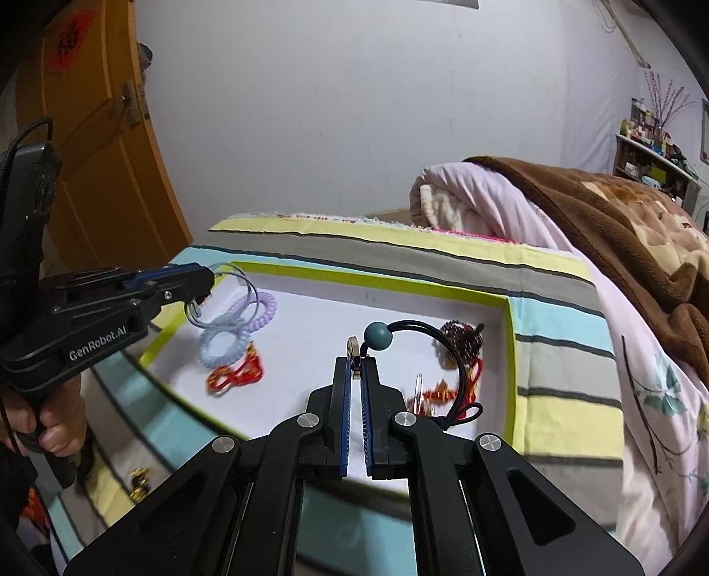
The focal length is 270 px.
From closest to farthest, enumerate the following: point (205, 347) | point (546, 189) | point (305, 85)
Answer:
point (205, 347) → point (546, 189) → point (305, 85)

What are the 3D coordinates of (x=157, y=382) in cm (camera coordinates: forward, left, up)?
(20.0, 18.4, -8.0)

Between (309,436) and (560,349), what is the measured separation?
0.688ft

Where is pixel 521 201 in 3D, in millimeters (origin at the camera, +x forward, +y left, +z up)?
(388, -294, 167)

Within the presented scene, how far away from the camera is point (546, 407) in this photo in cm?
14.4

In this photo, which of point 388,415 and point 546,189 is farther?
point 546,189

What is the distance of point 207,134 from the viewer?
0.913 m

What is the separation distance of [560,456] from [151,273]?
0.287 m

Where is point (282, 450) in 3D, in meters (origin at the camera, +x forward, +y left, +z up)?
(0.064, 0.019, -0.042)

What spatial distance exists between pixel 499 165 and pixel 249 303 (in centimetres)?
54.9

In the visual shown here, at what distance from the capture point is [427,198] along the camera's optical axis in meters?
0.563

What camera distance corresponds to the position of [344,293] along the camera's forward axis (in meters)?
0.245

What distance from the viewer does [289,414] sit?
17.5 cm

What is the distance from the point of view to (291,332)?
0.231 metres

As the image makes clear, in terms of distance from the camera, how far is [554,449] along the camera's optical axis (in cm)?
12.0

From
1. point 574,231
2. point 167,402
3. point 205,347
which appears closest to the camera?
point 167,402

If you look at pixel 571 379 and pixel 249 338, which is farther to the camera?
pixel 249 338

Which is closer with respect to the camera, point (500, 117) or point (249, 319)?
point (249, 319)

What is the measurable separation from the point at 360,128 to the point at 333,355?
1105 mm

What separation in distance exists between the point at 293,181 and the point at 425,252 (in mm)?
1026

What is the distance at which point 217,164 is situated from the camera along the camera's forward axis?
1017 millimetres

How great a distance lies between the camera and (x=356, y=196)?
1222 mm

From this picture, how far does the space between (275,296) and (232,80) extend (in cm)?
110.0
